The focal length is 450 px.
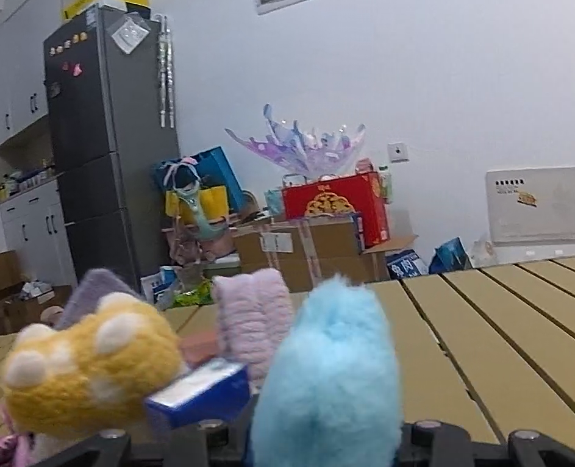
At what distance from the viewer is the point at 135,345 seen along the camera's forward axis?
0.203 m

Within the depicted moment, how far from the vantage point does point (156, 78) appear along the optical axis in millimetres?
2476

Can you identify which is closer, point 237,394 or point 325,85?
point 237,394

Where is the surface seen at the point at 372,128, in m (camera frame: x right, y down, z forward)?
(0.396, -0.506, 2.109)

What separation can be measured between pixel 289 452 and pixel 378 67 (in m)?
2.179

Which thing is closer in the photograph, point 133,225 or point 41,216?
point 133,225

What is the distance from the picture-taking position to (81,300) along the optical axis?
0.248m

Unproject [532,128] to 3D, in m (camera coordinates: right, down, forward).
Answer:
(1.066, -0.499, 1.774)

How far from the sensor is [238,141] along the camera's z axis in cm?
223.6

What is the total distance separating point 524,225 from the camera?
1838 millimetres

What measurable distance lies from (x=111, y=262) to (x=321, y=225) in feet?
4.078

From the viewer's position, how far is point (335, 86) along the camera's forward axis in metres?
2.160

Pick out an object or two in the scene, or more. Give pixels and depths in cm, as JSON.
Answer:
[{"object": "yellow plush", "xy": [92, 377], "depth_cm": 19.6}, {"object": "light blue fluffy plush", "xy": [327, 395], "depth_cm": 9.1}]

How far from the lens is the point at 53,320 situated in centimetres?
238.6

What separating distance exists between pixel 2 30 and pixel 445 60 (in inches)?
129.48

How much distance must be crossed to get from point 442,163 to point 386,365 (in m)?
2.039

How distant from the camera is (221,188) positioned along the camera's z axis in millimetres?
2252

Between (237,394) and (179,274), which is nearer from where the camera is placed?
(237,394)
